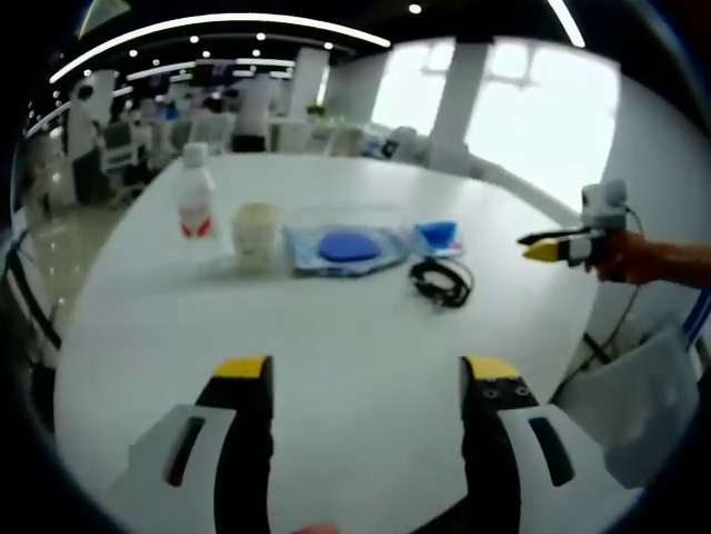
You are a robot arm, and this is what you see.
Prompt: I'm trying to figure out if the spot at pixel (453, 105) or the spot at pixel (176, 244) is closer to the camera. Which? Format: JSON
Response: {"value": "spot at pixel (176, 244)"}

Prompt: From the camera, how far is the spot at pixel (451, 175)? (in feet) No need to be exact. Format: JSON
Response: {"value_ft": 5}

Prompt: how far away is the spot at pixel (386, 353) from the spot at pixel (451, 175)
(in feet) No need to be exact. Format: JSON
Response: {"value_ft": 5}

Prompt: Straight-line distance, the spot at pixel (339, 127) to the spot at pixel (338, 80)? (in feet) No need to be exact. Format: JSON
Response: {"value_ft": 13}

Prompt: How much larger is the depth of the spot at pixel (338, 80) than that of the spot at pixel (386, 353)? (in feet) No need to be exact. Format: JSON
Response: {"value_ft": 14}

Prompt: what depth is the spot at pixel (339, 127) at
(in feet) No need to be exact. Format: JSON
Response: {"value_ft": 7}

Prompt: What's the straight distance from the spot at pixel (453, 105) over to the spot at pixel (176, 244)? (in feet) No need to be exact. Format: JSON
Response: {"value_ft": 11}

